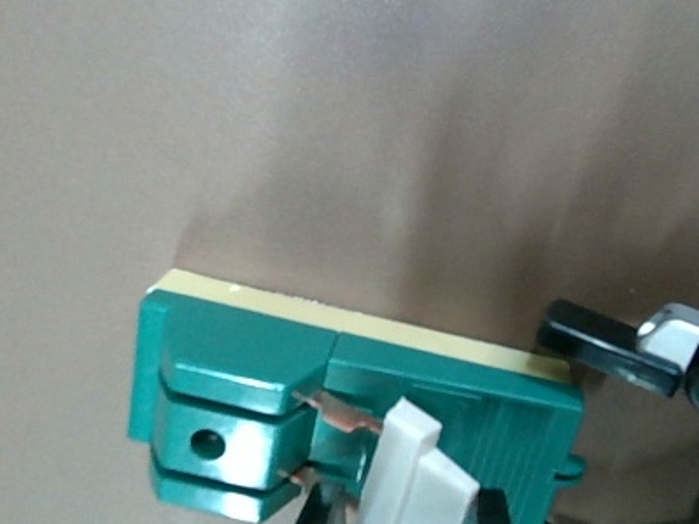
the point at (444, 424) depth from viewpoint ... 0.173 m
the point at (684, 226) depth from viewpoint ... 0.176 m
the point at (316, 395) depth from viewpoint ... 0.169 m
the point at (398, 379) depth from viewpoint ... 0.170 m
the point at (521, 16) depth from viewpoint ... 0.166 m
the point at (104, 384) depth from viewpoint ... 0.217 m
